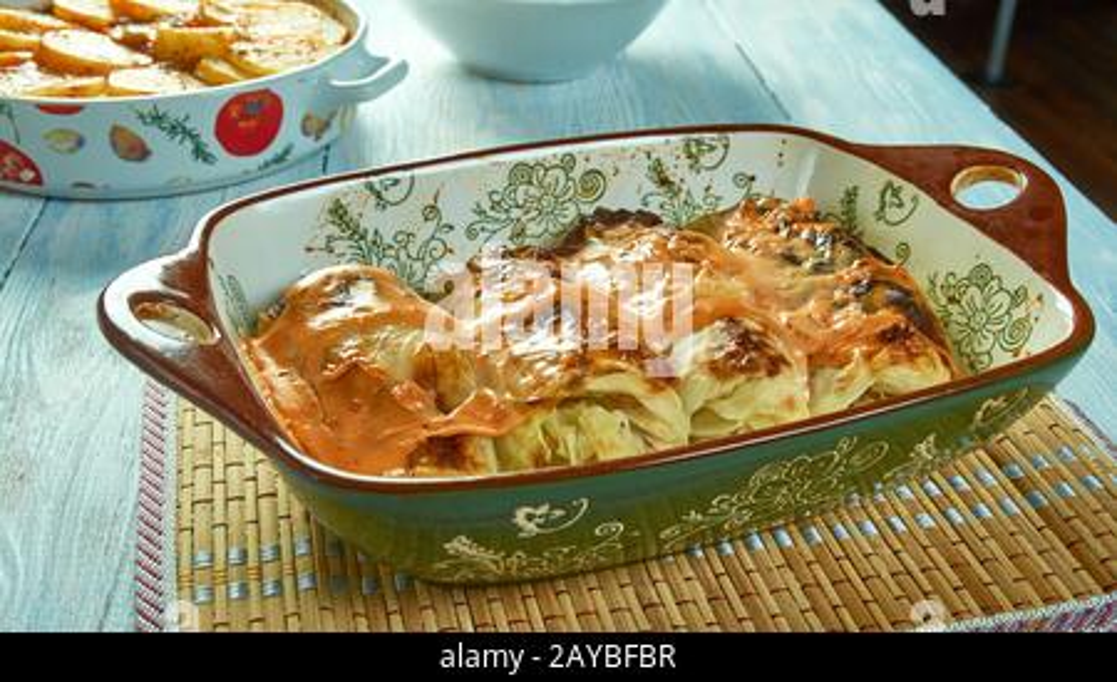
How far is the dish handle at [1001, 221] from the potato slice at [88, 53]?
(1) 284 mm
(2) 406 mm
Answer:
2
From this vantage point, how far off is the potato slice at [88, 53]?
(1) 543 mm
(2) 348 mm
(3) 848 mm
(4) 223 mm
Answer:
3
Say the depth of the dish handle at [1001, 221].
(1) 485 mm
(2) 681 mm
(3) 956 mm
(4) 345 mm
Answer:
2
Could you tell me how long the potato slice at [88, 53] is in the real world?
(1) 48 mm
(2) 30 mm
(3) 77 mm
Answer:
1
